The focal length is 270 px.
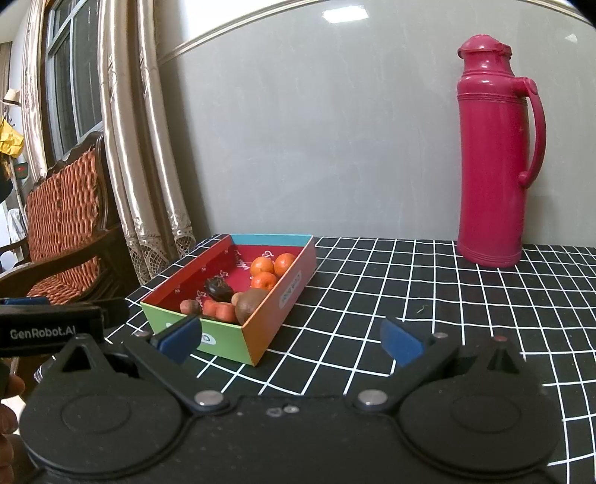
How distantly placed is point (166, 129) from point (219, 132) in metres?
0.153

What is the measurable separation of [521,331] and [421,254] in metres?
0.244

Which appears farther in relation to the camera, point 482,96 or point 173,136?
point 173,136

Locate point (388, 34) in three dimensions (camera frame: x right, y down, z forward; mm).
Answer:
(192, -429, 389)

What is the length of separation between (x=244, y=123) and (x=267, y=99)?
0.086 m

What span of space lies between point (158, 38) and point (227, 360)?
2.956 ft

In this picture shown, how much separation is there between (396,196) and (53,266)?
34.16 inches

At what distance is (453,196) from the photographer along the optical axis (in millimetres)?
475

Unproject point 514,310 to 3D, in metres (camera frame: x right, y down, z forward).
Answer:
(0.300, 0.075, 0.274)

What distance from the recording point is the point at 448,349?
7.4cm

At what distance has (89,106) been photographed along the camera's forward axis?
3.732ft

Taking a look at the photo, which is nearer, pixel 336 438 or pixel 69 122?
pixel 336 438

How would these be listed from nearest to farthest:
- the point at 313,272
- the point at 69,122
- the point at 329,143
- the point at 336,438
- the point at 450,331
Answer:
the point at 336,438 → the point at 450,331 → the point at 313,272 → the point at 329,143 → the point at 69,122

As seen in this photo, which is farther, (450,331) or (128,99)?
(128,99)

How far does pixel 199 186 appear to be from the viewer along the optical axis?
74.8cm

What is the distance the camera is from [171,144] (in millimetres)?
656

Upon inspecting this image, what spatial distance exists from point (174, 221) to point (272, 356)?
553mm

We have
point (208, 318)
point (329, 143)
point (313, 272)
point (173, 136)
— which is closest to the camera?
point (208, 318)

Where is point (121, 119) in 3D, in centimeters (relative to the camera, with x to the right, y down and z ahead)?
(-44.1, -35.2, 56.1)

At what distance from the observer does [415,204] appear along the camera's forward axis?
1.701 feet

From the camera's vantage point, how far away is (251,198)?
69.0 centimetres

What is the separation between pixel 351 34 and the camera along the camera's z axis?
1.372ft

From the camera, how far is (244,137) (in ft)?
2.051
